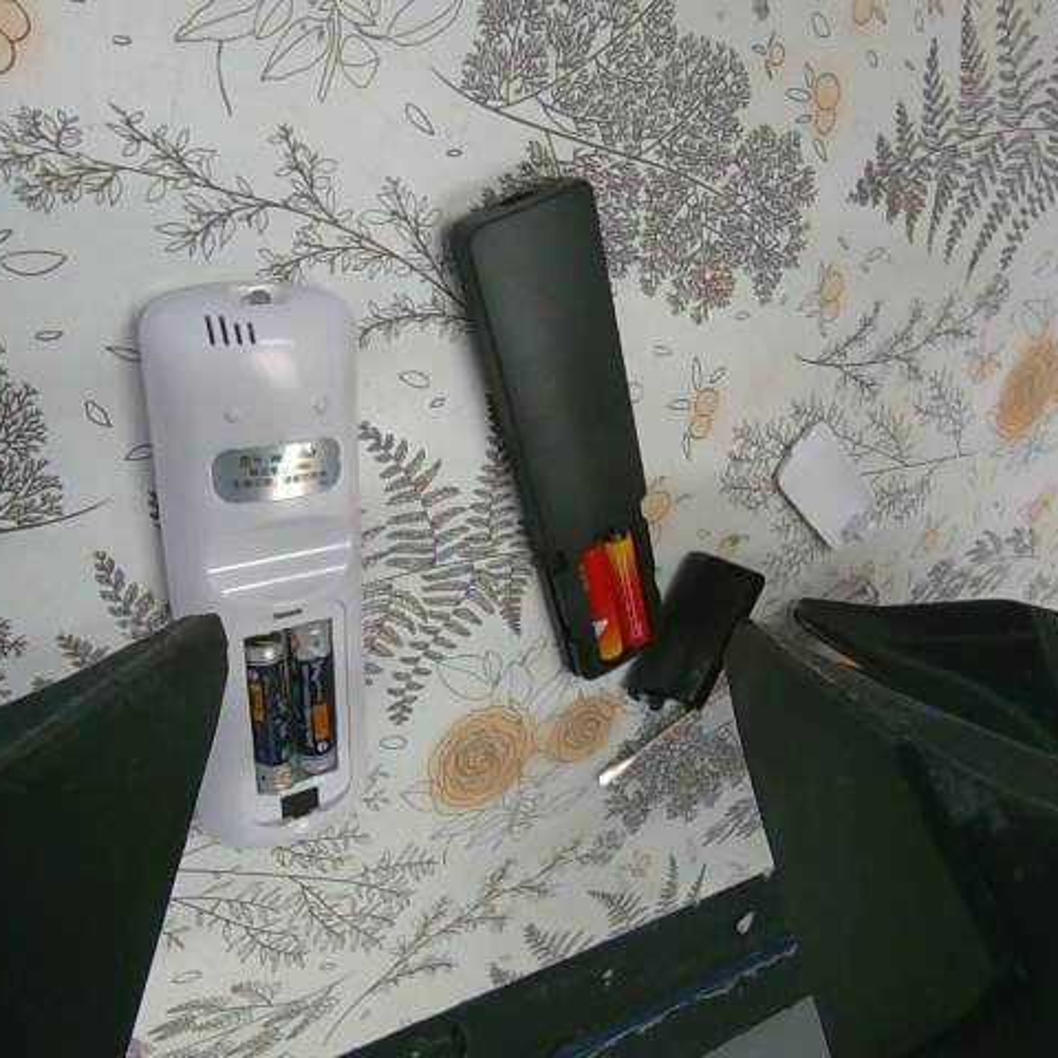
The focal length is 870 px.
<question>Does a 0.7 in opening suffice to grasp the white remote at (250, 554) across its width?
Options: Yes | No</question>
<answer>No</answer>
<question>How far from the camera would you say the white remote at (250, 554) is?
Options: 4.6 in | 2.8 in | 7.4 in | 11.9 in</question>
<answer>7.4 in</answer>
